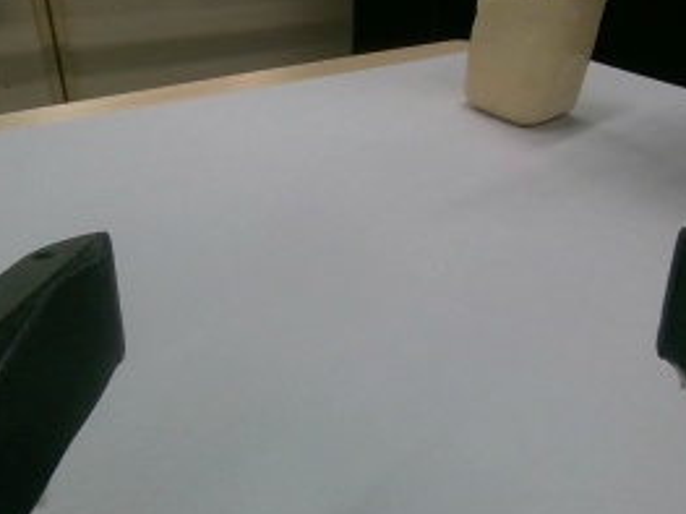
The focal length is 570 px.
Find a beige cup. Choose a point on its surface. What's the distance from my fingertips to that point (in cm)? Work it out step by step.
Where the fingertips would meet: at (382, 252), depth ≈ 11.4 cm
Beige cup: at (536, 30), depth ≈ 43.7 cm
Forward = object depth - fingertip depth = 43.7 - 11.4 = 32.3 cm
Right of the fingertips ≈ 14.6 cm
Down from the fingertips ≈ -15.1 cm
Distance = √(forward² + right² + down²) = √(32.3² + 14.6² + (-15.1)²) = 38.5 cm
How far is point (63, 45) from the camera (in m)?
1.396
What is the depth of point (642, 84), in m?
0.610
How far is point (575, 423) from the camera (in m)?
0.219
